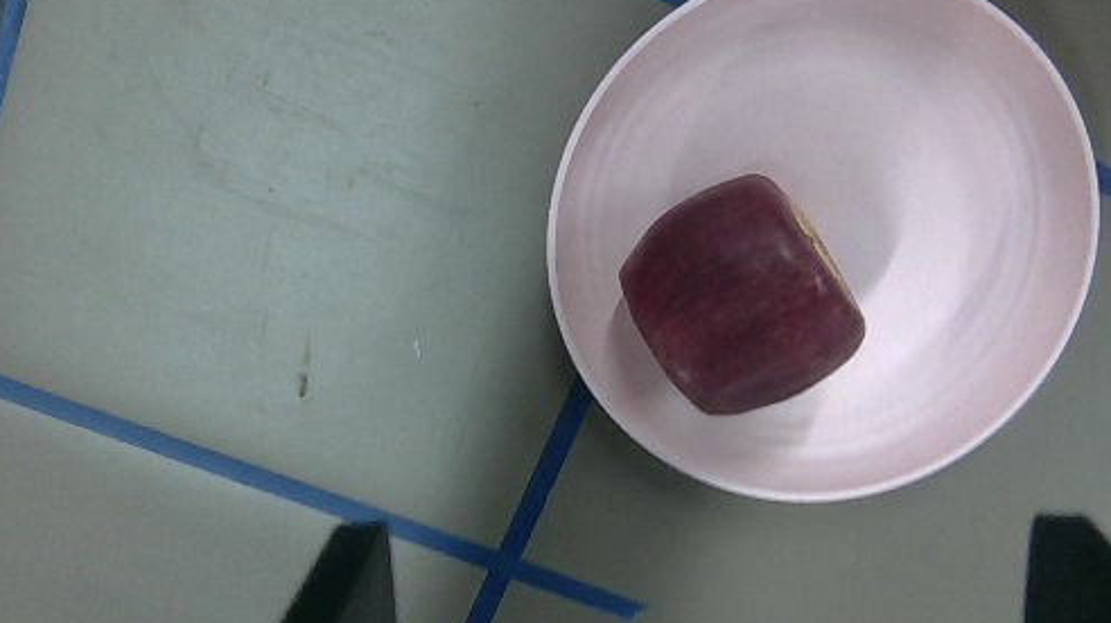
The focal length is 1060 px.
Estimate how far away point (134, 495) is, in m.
0.422
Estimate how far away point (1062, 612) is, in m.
0.132
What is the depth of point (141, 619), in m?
0.440
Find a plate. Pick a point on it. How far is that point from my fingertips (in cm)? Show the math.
Where the fingertips would meet: pixel (706, 543), depth ≈ 15.9 cm
Plate: pixel (865, 82), depth ≈ 38.0 cm
Forward = object depth − fingertip depth = 38.0 − 15.9 = 22.1 cm
Right of the fingertips ≈ 7.3 cm
Down from the fingertips ≈ -11.2 cm
Straight-line distance = √(forward² + right² + down²) = √(22.1² + 7.3² + (-11.2)²) = 25.8 cm
